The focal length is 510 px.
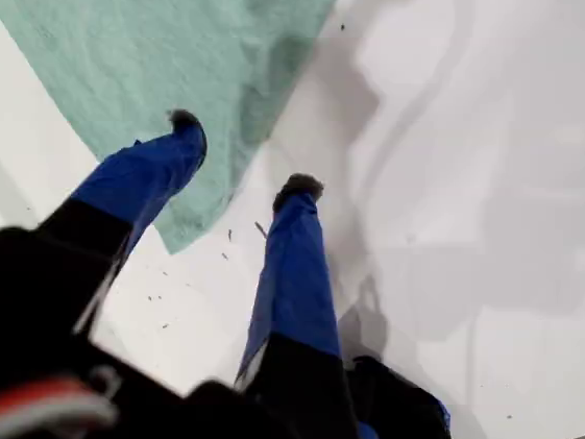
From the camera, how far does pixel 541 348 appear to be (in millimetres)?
345

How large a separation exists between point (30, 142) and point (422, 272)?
0.295 meters

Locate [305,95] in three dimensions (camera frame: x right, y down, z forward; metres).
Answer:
(0.008, -0.078, 0.321)

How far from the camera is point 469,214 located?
0.326m

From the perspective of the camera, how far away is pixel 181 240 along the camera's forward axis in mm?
372

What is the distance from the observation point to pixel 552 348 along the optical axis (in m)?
0.344

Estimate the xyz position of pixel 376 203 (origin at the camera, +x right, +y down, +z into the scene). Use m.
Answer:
(0.055, -0.010, 0.335)

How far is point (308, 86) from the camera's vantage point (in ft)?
1.048

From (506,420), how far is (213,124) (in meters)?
0.288

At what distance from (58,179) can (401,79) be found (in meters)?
0.254

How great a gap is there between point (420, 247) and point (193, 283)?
0.167m

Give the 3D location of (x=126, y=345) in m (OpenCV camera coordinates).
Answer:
(-0.134, 0.102, 0.411)

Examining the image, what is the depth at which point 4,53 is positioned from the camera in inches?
13.93

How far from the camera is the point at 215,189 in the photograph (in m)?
0.351

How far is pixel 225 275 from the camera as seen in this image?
0.373 m

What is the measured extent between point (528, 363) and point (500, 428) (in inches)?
2.18

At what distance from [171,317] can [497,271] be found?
237 mm

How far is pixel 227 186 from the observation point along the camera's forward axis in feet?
1.144
